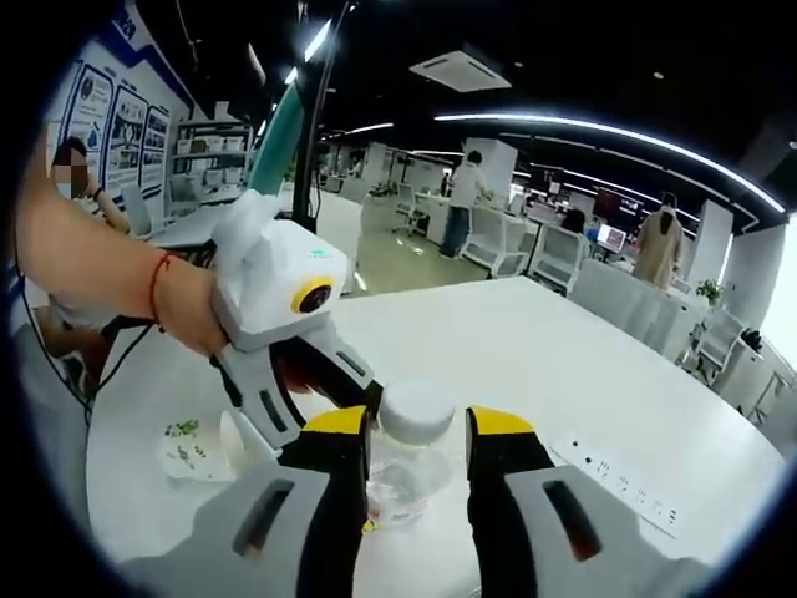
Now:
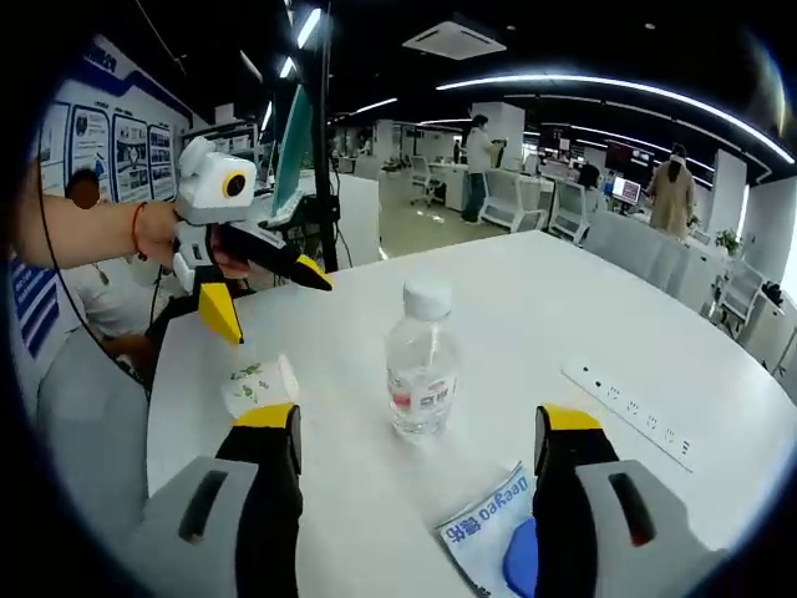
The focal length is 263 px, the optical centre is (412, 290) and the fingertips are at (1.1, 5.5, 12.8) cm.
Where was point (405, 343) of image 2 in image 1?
[382, 461]
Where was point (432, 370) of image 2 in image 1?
[411, 494]
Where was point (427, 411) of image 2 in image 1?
[400, 521]
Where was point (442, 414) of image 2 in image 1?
[417, 516]
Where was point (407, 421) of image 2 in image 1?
[377, 524]
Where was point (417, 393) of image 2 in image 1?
[389, 511]
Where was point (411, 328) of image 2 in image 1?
[392, 449]
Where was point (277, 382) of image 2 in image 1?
[215, 454]
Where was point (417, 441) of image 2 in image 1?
[385, 533]
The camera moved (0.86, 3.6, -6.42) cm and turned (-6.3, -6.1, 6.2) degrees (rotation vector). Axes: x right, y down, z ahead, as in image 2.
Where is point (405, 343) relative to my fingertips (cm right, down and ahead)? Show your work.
Match in image 1: (382, 461)
Lens distortion: too large to triangulate
Depth by eye ≈ 18.3 cm
Right of the camera = (x - centre x) · depth / focal length = (405 - 412) · 18.3 / 263 = -0.5 cm
Down from the camera = (y - centre y) · depth / focal length = (343 - 290) · 18.3 / 263 = 3.7 cm
Offset = (right, down, depth) - fingertips = (-0.5, 3.7, 18.3) - (1.1, 5.5, 12.8) = (-1.6, -1.8, 5.5) cm
Would the fingertips close on that exact spot? no
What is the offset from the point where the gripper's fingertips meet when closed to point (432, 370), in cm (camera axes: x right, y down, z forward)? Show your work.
Match in image 1: (411, 494)
Lens distortion: too large to triangulate
Depth by eye ≈ 18.0 cm
Right of the camera ≈ 1.4 cm
Down from the camera ≈ 5.7 cm
Offset = (right, down, depth) - fingertips = (1.4, 5.7, 18.0) - (1.1, 5.5, 12.8) = (0.3, 0.2, 5.2) cm
Would the fingertips close on that exact spot? no
